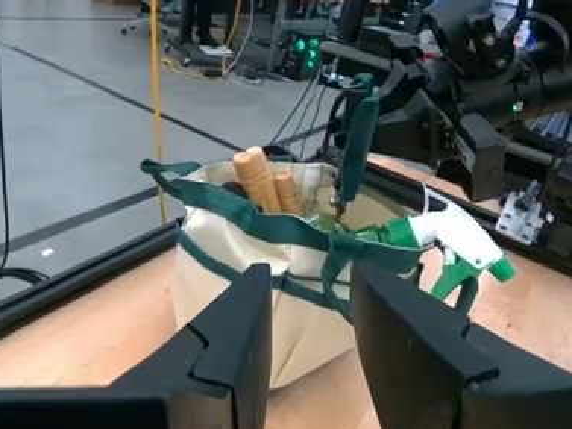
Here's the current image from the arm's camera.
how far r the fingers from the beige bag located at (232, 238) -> 0.220 m.
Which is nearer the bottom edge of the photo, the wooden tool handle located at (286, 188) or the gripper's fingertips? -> The gripper's fingertips.
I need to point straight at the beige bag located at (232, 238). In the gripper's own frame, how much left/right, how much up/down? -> Left 0.030 m, down 0.085 m.
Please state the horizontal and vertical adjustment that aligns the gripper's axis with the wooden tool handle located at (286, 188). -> Right 0.008 m, down 0.075 m.
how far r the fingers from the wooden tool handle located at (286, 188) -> 0.283 m.
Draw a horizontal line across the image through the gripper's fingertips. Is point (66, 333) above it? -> No.
